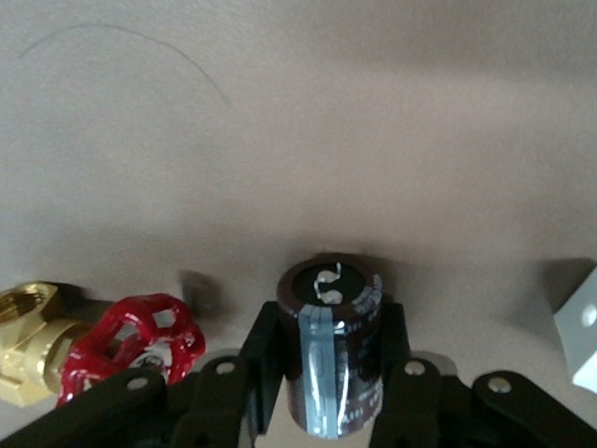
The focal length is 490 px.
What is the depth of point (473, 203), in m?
0.142
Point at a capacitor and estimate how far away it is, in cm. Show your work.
Location: (328, 295)
Opposite edges: (288, 346), (378, 346)
Span in the image = 378 − 288 = 90 px
Physical span ≈ 2.5 cm
Depth = focal length × physical span / span in the image = 490 × 2.5 / 90 = 13.6 cm
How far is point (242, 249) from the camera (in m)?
0.158
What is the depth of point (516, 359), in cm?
16.1
